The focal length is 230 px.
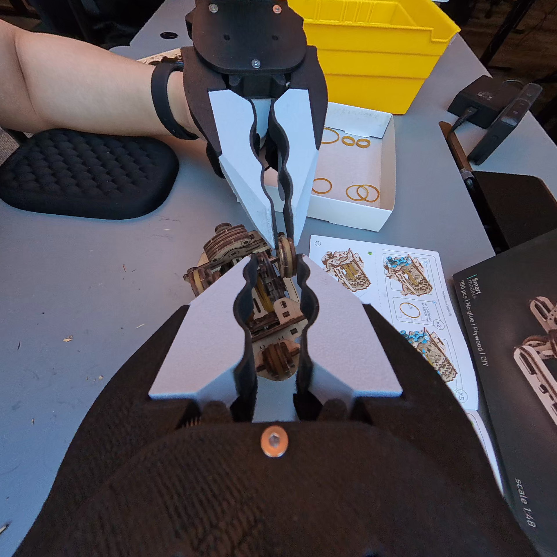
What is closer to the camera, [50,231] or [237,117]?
[237,117]

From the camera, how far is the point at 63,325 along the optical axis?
7.89 inches

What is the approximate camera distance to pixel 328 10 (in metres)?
0.400

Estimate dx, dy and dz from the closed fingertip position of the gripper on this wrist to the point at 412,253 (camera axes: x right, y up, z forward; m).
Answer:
(0.148, 0.014, 0.102)

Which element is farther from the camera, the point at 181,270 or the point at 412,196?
the point at 412,196

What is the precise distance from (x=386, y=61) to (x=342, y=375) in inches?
16.53

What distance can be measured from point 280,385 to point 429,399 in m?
0.142

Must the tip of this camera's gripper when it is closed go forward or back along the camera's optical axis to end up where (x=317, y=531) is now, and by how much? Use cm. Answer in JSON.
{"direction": "back", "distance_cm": 11.4}

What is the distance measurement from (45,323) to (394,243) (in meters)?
0.343

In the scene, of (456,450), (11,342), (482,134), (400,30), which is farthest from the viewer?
(482,134)

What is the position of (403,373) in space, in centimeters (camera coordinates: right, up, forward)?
(3.6, -2.8, 6.8)

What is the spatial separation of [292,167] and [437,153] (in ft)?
1.032

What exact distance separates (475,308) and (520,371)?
0.055 metres

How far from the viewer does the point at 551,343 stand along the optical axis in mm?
154

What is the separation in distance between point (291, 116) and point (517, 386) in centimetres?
24.3

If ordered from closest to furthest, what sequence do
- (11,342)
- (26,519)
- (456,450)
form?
(456,450) < (26,519) < (11,342)

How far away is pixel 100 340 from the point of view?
19.7 centimetres

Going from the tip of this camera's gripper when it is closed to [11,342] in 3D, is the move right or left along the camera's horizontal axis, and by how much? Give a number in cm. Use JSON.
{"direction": "left", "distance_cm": 21.8}

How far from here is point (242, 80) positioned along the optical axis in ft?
0.490

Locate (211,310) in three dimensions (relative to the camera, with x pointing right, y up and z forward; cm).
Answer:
(-2.6, -1.3, 9.2)

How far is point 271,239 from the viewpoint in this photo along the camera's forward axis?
148mm

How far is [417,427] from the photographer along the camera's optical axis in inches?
2.20

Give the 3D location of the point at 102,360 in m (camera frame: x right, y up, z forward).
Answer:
(-0.143, -0.066, 0.190)

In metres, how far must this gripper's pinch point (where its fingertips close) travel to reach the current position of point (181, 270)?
0.123

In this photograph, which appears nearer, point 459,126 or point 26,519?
point 26,519

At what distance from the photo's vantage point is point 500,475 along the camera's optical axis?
0.551ft

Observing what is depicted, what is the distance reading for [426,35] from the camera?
11.35 inches
